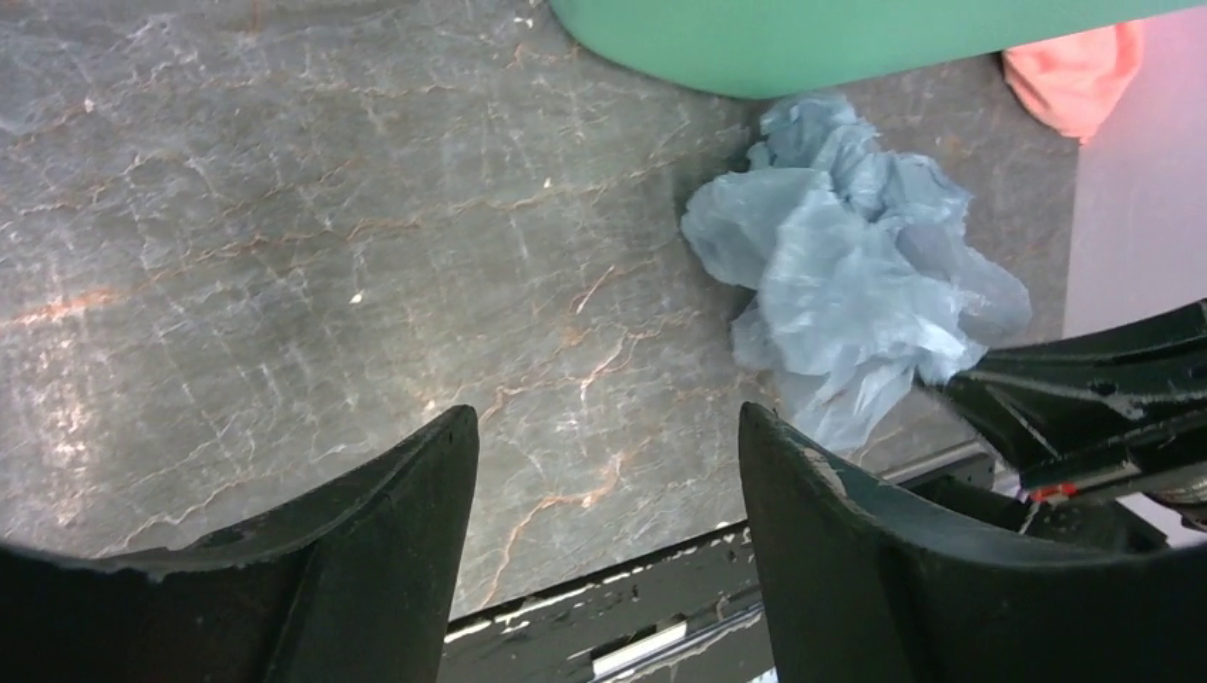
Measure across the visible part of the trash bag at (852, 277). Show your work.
Actual span: about 16.3 cm
Edge pixels: (757, 144), (928, 382)
Span in the image = sqrt((928 - 757)^2 + (382 - 144)^2) = 293 px
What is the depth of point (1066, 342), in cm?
28.9
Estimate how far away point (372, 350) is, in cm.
26.6
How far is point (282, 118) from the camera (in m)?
0.237
